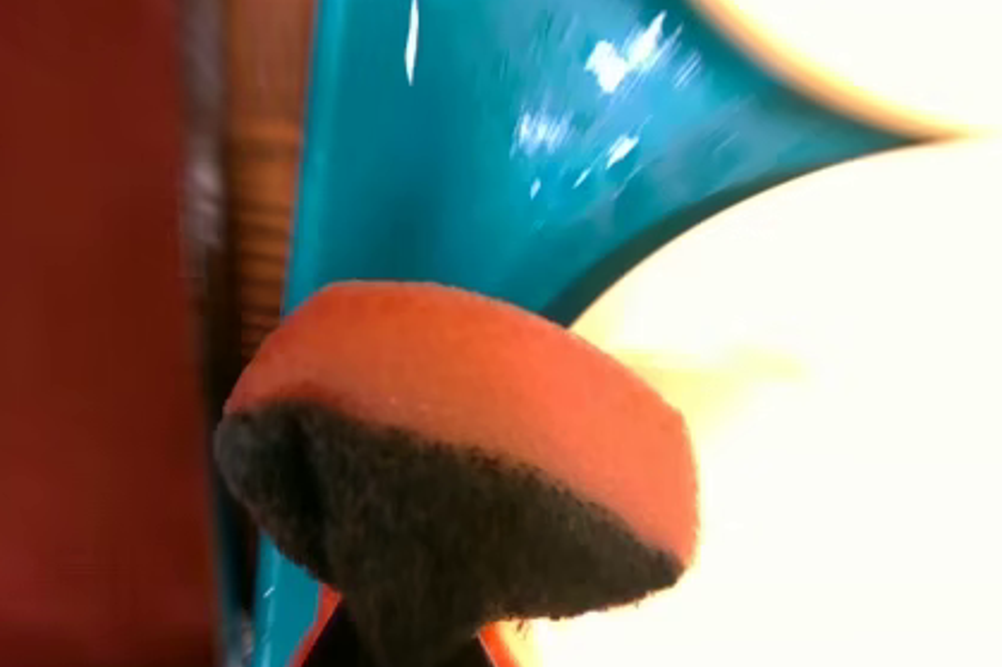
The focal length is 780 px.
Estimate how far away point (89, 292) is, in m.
0.186
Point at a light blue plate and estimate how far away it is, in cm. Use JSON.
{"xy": [546, 120], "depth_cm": 17.0}
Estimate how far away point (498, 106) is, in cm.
17.0
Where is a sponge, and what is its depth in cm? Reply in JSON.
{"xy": [455, 457], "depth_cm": 7.9}
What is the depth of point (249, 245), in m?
0.181
